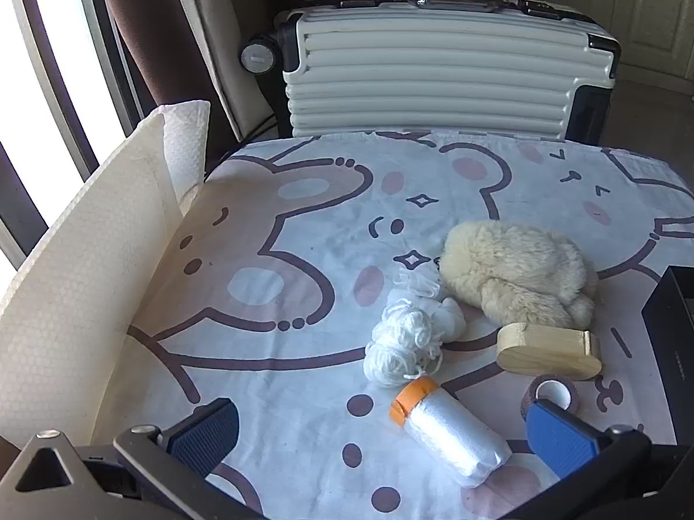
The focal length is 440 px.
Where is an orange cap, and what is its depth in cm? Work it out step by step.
Pixel: (411, 395)
Opposite edges: (391, 418), (430, 377)
Apparent span = √((430 − 391)² + (418 − 377)²) = 57 px
Real span ≈ 4.2 cm
Distance = focal length × real span ÷ apparent span = 440 × 4.2 ÷ 57 = 32.4 cm
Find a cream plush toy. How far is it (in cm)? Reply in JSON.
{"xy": [525, 273], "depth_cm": 35.2}
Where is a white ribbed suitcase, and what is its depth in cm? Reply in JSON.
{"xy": [365, 60], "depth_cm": 52.7}
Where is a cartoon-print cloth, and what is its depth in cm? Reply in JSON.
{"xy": [261, 308], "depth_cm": 42.4}
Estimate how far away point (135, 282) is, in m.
0.44
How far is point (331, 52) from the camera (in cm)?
51.7
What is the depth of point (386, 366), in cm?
33.2
